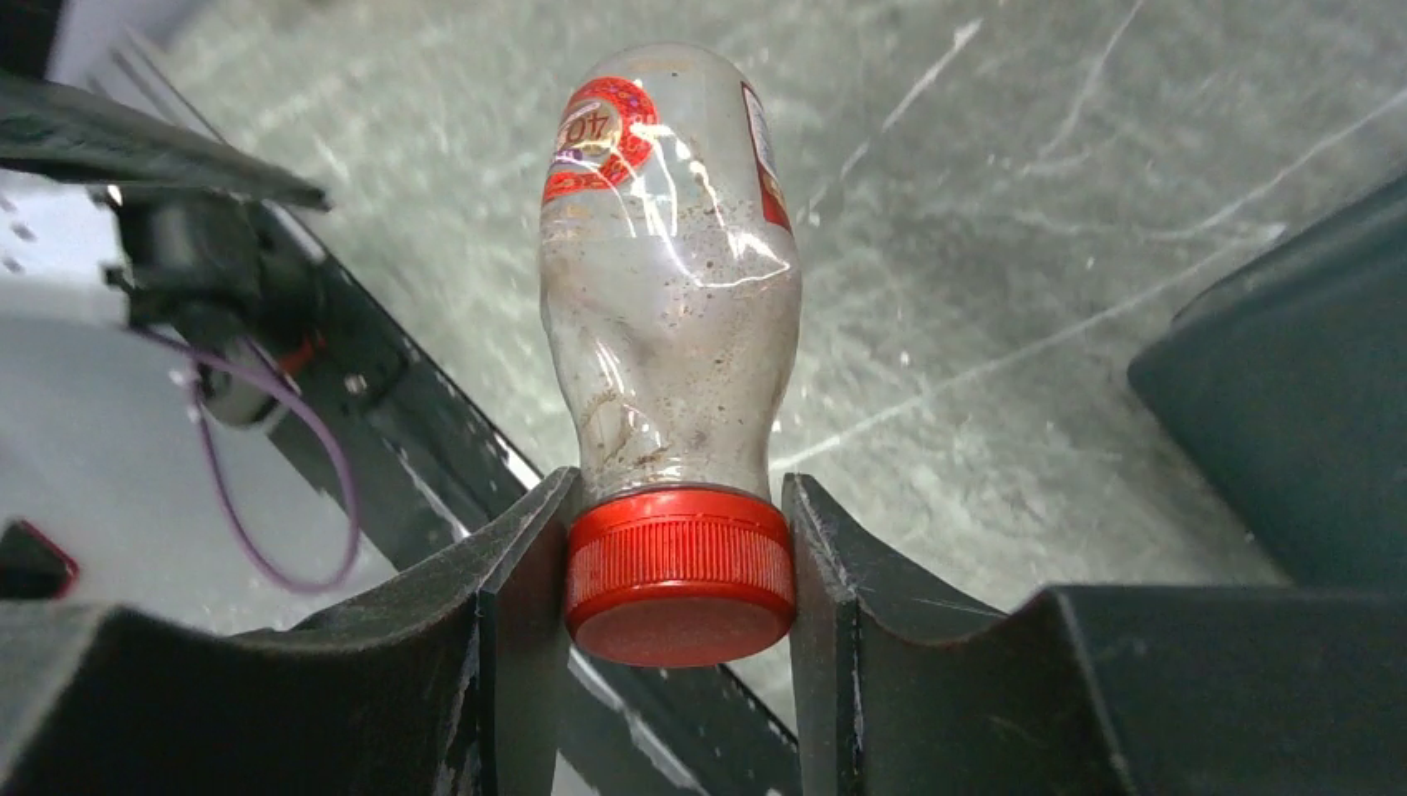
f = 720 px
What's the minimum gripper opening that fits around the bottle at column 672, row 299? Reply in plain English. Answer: The bottle at column 672, row 299 has a width of 5.0 cm.
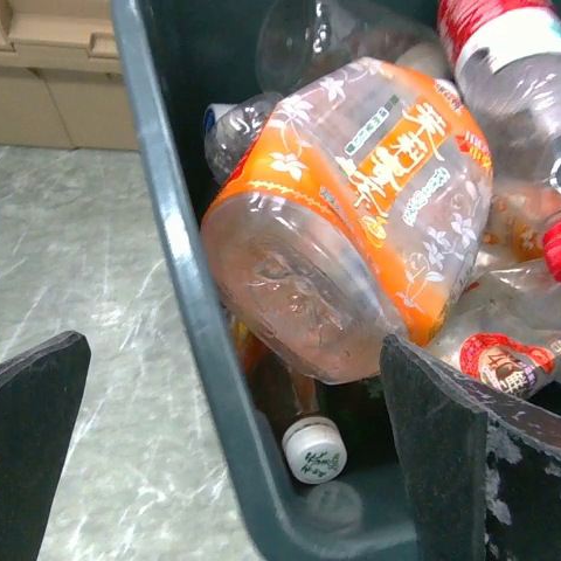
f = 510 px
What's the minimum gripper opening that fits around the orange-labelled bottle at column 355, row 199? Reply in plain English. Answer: The orange-labelled bottle at column 355, row 199 has a width of 10.7 cm.
